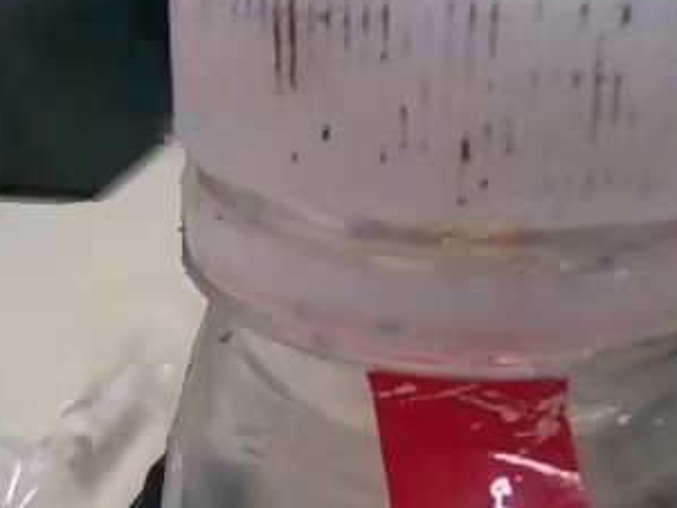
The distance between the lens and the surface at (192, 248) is 0.066 m.
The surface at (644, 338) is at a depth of 0.060 m.
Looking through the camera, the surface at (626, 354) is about 0.060 m away.
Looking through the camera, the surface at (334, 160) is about 0.057 m away.
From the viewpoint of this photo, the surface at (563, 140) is 0.056 m away.
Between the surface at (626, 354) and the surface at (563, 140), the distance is 0.015 m.
